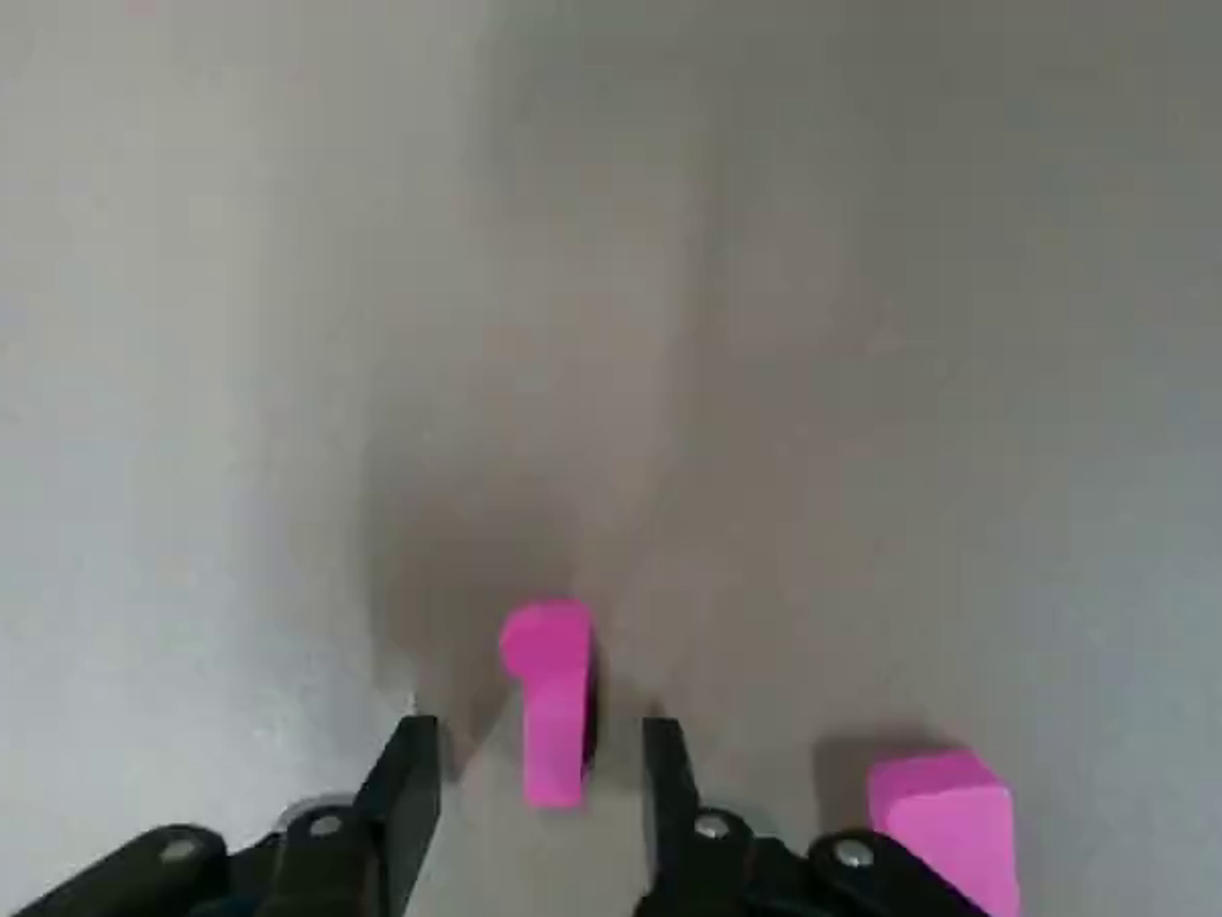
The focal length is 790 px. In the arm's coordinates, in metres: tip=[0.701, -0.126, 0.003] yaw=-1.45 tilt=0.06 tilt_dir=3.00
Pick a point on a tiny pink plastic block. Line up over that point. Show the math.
Tiny pink plastic block: pixel (546, 632)
Going straight down, the gripper lands at: (542, 756)
Gap right in the image ~ 0.001 m
Gap up in the image ~ 0.028 m
Image right, in the arm's axes = (cos(yaw), sin(yaw)) = (cos(-1.45), sin(-1.45)) = (0.121, -0.993)
Image up, in the arm's axes = (-sin(yaw), cos(yaw)) = (0.993, 0.121)
Move = gap right * image right + gap up * image up = 0.001 * (0.121, -0.993) + 0.028 * (0.993, 0.121) = (0.028, 0.002) m
Goal = tip + move = (0.701, -0.126) + (0.028, 0.002) = (0.729, -0.124) m
Distance to move = sqrt(0.028**2 + 0.002**2) = 0.028 m
Lined up already (within 0.02 m)? 0.028 >= 0.02, so no
